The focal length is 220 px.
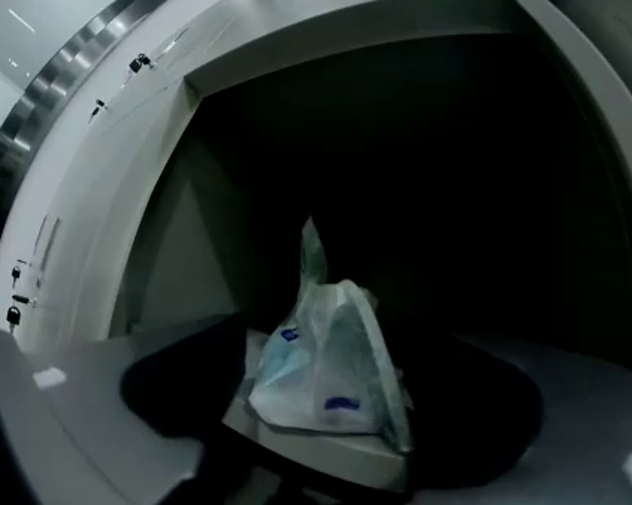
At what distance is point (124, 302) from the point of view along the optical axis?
152 mm

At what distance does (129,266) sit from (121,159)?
0.089m

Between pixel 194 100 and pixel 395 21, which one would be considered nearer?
pixel 395 21

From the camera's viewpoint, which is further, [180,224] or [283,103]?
[180,224]

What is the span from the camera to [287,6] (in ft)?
0.387

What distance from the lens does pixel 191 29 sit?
0.904ft

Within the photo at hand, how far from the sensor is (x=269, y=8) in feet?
0.442

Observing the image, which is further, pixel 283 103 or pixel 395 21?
pixel 283 103

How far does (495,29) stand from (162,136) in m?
0.238

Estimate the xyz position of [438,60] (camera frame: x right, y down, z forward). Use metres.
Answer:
(0.075, -0.114, 0.095)

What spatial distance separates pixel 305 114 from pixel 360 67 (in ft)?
0.214

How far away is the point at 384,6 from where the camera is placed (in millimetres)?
76

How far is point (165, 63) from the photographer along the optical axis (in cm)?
22.9

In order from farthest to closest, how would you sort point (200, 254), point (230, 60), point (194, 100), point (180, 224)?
point (200, 254)
point (180, 224)
point (194, 100)
point (230, 60)

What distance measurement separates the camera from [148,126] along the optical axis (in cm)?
14.1

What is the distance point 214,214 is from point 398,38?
0.747 feet

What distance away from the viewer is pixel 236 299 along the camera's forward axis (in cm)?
27.3

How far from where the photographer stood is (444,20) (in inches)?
2.79

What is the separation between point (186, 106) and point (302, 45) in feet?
0.375

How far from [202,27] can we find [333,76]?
1.053 ft

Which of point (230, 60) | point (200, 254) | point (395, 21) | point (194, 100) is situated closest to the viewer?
point (395, 21)

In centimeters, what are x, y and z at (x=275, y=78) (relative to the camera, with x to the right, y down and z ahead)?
(-3.2, -12.8, 13.6)

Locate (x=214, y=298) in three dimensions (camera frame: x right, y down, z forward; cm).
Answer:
(-11.2, 5.3, 24.3)
